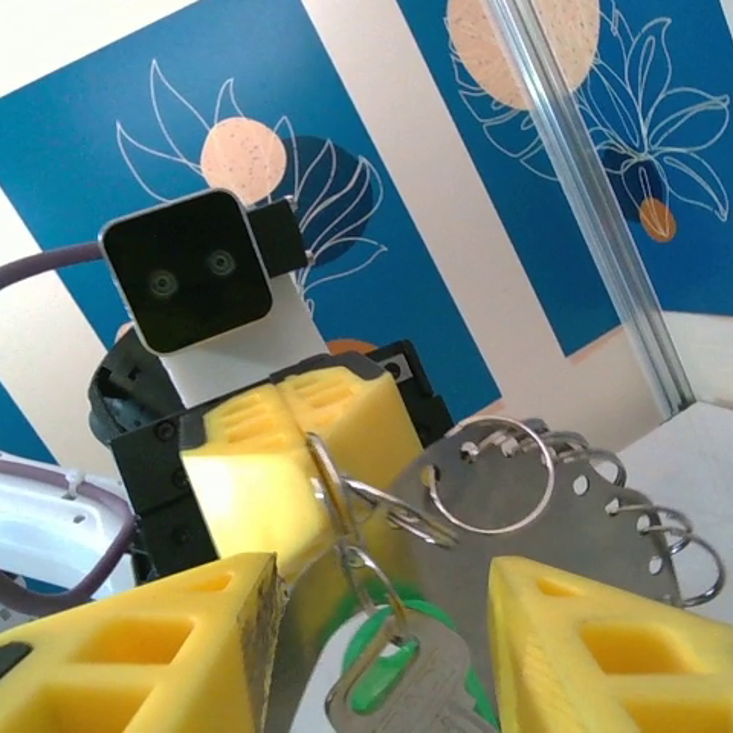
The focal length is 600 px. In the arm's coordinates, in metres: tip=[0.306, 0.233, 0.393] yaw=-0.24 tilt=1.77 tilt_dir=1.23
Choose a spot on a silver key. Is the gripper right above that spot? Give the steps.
Silver key: at (442, 652)
Spot straight below the gripper: (455, 703)
Offset right in the image ≈ 0.001 m
Offset up in the image ≈ 0.006 m
Image right, in the arm's axes = (cos(yaw), sin(yaw)) = (cos(-0.24), sin(-0.24)) = (0.971, -0.238)
Image up, in the arm's axes = (-sin(yaw), cos(yaw)) = (0.238, 0.971)
Move = offset right × image right + offset up × image up = 0.001 × (0.971, -0.238) + 0.006 × (0.238, 0.971) = (0.002, 0.006) m
Goal = tip + move = (0.306, 0.233) + (0.002, 0.006) = (0.308, 0.239) m
Length of the move = √(0.002² + 0.006²) = 0.006 m
Lined up (within 0.02 m)? 0.006 < 0.02, so yes
